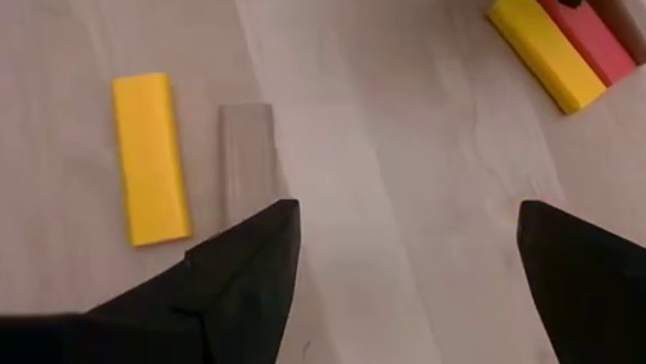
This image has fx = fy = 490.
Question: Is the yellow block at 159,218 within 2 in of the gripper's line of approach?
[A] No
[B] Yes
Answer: A

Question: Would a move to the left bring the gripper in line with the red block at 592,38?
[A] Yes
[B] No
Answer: B

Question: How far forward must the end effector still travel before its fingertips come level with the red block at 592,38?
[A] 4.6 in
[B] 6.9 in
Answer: B

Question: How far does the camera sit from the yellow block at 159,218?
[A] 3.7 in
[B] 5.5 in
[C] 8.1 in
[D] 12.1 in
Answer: C

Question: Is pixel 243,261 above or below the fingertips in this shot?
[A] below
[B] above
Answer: A

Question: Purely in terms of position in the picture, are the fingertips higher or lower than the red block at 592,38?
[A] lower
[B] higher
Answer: A

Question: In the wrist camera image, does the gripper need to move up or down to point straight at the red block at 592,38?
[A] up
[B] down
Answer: A

